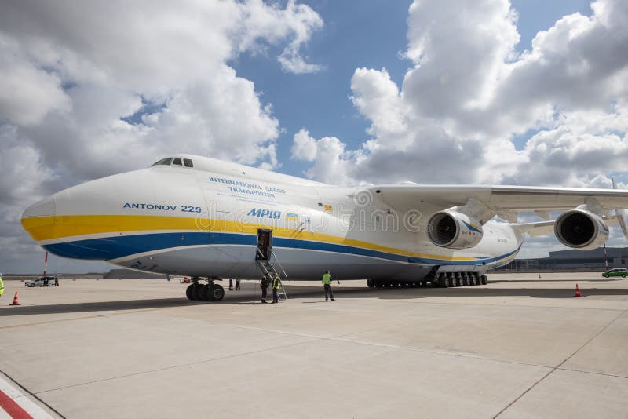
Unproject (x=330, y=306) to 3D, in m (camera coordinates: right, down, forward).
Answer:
(0.43, 2.47, 10.20)

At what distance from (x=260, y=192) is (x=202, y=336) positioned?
7.38 m

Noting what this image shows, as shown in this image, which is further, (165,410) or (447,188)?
(447,188)

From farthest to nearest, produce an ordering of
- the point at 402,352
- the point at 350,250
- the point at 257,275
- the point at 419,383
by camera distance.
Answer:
1. the point at 350,250
2. the point at 257,275
3. the point at 402,352
4. the point at 419,383

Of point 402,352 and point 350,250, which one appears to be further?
point 350,250

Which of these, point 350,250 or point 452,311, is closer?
point 452,311

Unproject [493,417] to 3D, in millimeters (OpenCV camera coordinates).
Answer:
(1215, 1412, 2717)

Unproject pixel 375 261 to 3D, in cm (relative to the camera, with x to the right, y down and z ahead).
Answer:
(246, 208, 1600)

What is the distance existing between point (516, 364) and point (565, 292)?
486 inches

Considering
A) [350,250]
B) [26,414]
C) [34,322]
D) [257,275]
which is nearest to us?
[26,414]

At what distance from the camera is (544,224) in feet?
77.6

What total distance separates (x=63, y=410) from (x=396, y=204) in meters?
15.2

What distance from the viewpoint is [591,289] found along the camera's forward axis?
15.5 metres

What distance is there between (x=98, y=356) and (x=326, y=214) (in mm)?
10395

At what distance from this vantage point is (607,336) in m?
5.39

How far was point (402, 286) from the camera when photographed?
19.8 meters

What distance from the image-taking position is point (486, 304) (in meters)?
10.0

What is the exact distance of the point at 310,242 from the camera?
13.5m

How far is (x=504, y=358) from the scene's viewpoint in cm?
428

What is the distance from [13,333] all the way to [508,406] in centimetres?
726

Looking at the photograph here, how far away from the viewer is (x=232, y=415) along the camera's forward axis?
9.29 ft

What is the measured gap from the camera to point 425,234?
60.2ft

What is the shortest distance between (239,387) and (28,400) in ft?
5.44
